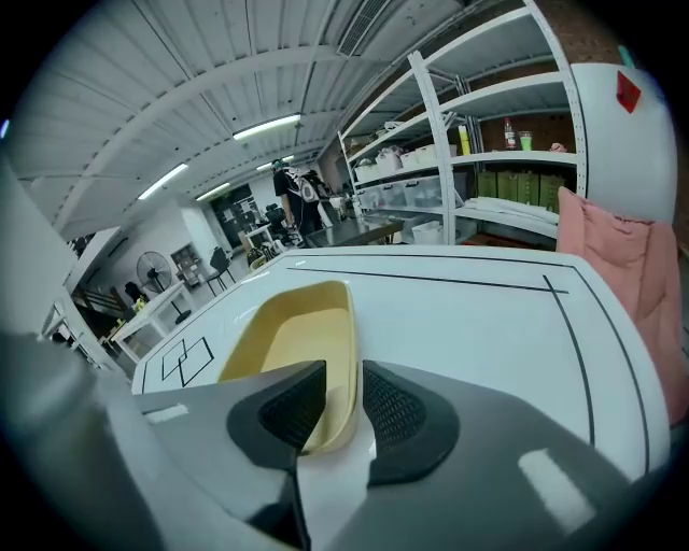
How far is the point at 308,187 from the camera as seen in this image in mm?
1517

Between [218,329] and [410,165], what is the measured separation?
2.044 meters

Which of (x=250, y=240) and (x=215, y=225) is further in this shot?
(x=215, y=225)

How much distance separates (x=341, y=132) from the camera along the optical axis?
3326 mm

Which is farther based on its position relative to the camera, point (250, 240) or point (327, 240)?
point (250, 240)

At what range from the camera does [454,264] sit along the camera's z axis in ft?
0.815

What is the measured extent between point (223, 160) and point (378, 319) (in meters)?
5.396

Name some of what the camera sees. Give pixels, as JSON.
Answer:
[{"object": "container", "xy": [285, 345]}]

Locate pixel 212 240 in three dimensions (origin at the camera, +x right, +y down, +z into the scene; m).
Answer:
(-4.604, -1.342, 4.678)

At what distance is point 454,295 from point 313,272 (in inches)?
11.39

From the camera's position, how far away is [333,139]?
3.885 m

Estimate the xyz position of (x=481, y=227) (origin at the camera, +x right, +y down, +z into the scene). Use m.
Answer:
(1.506, -0.564, 1.428)

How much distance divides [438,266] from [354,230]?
90.8 cm

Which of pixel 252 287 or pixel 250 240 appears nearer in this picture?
pixel 252 287

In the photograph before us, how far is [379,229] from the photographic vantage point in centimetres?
100.4

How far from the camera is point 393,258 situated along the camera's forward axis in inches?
12.91

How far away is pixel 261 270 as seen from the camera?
1.541 feet

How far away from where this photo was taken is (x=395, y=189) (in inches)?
66.97
